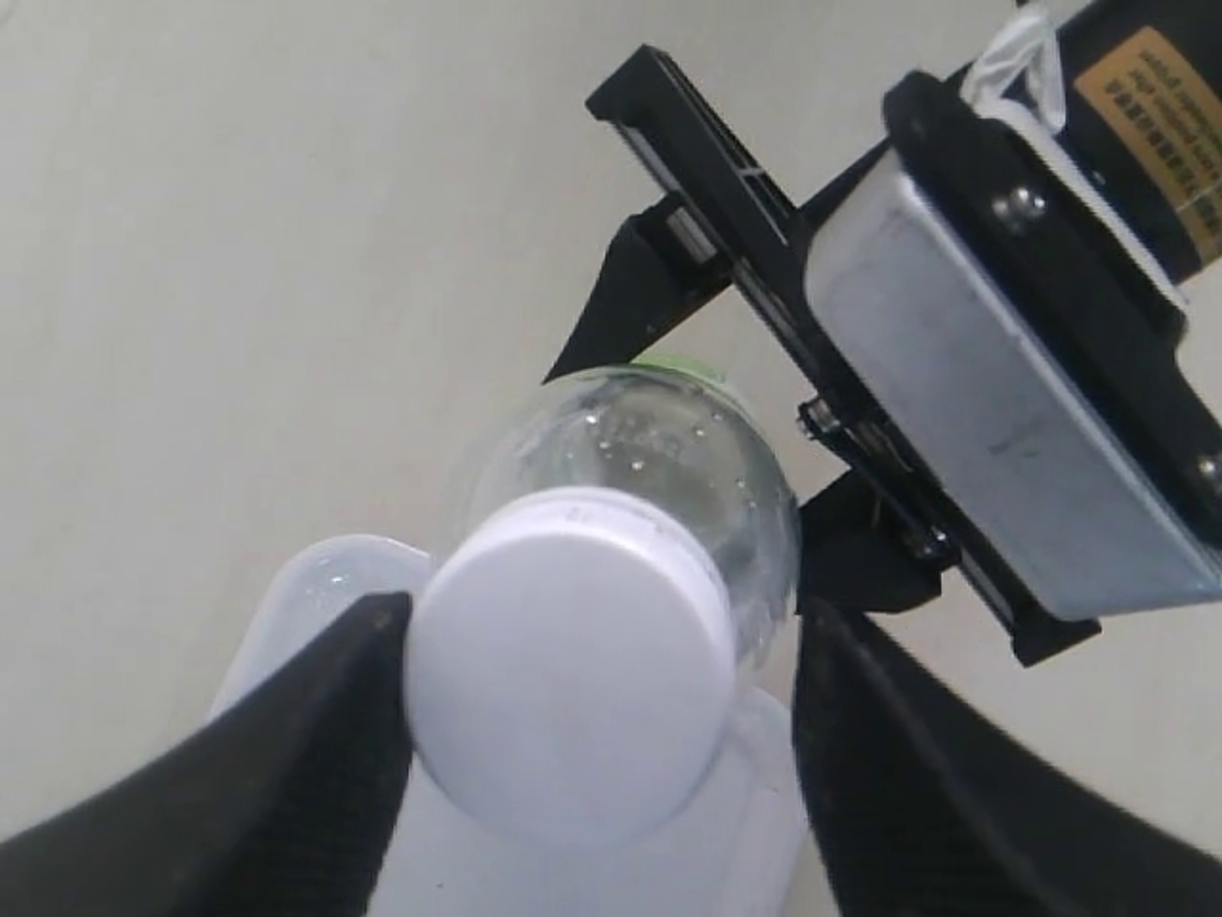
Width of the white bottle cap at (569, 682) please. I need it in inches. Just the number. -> 1.5
